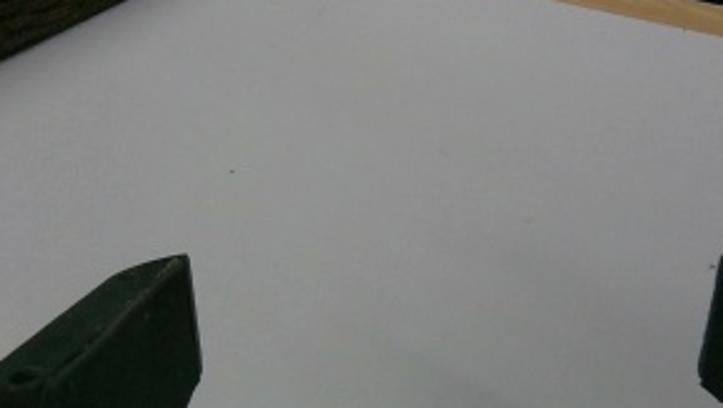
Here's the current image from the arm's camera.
For the surface at (278, 404) versus the surface at (26, 188), the deeper object is the surface at (26, 188).
In camera coordinates, the surface at (136, 311) has a depth of 76 millimeters.
The real-world distance between the surface at (26, 188) and the surface at (253, 181) is approximately 129 millimeters.
The surface at (81, 23) lies at roughly 465 millimeters from the camera.
